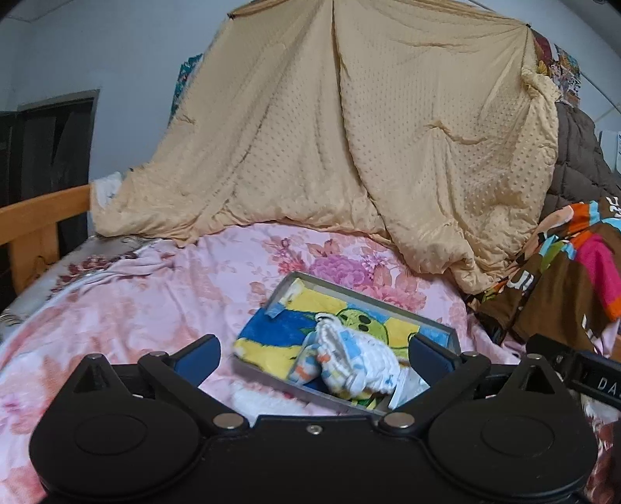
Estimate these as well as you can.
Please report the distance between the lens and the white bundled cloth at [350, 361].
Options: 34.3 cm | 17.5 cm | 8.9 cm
34.3 cm
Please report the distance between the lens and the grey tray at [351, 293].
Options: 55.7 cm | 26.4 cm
55.7 cm
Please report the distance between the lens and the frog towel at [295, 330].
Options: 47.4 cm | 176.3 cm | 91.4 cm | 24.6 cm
47.4 cm
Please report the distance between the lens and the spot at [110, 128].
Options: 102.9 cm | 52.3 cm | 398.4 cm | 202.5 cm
102.9 cm
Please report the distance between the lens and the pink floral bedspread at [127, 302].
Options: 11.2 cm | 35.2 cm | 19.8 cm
35.2 cm
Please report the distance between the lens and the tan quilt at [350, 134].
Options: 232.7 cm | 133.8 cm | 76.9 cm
76.9 cm
